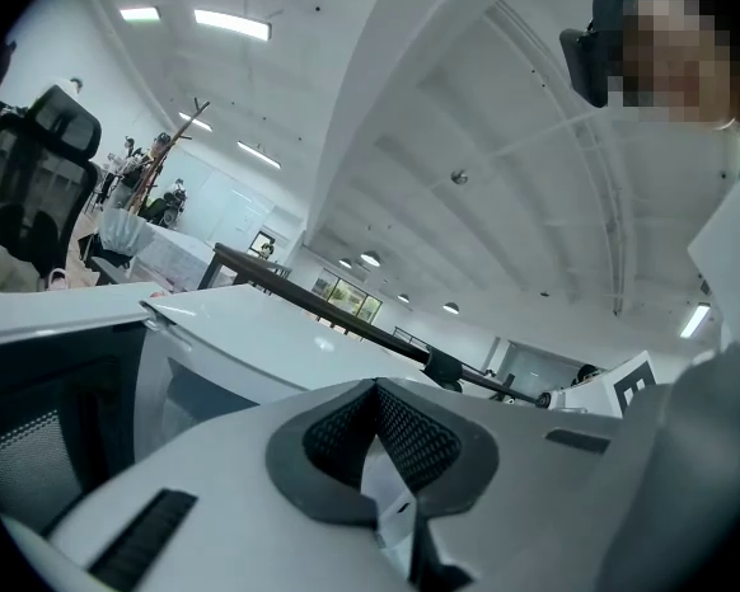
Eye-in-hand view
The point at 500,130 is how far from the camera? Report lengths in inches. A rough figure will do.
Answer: 58 inches.
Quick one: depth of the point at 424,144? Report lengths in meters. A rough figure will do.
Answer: 2.17 meters.
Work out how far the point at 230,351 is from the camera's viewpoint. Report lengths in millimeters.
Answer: 111 millimeters.
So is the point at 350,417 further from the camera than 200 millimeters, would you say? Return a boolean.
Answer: False
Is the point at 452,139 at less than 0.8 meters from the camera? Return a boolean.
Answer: False
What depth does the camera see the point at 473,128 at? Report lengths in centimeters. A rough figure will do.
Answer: 164 centimeters.
